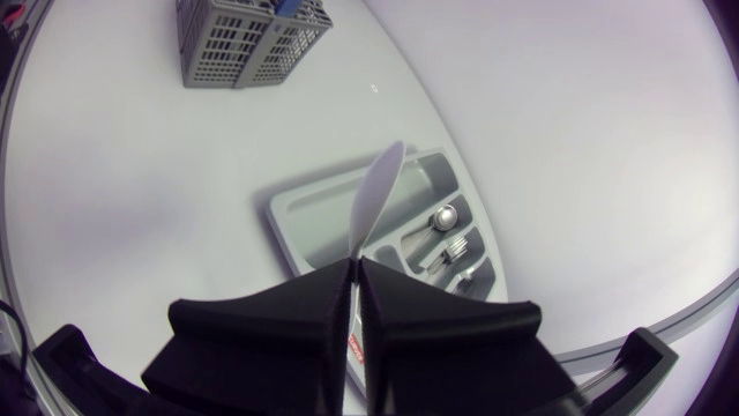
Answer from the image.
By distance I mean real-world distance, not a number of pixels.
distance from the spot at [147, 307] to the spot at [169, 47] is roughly 29.7 centimetres
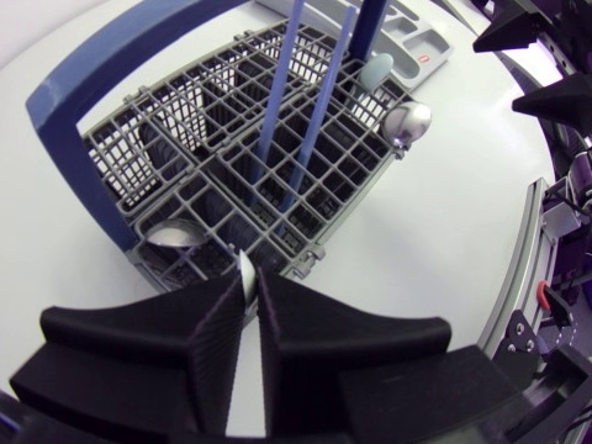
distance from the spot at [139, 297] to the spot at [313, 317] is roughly 21.8 centimetres
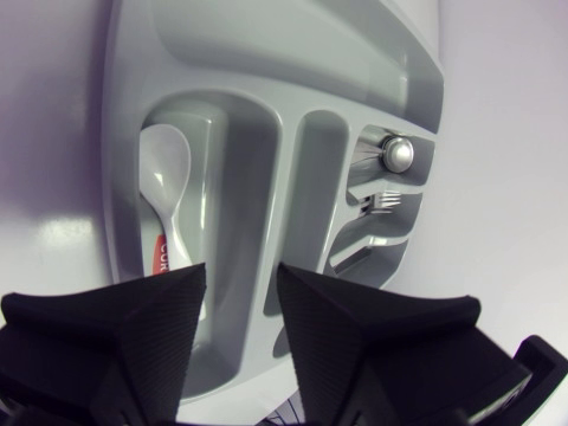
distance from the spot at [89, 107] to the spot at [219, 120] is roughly 6.0 centimetres
